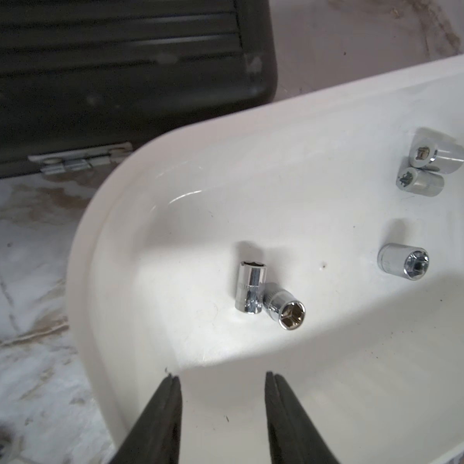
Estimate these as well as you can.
<question>If this image were displayed normally, would the small chrome socket located at (403,260) show up on the right or left half?</question>
<answer>Right.</answer>
<question>During a left-to-right gripper sweep in the camera's view, is the small chrome socket located at (403,260) reached before or after the gripper's present spot?</question>
<answer>After.</answer>
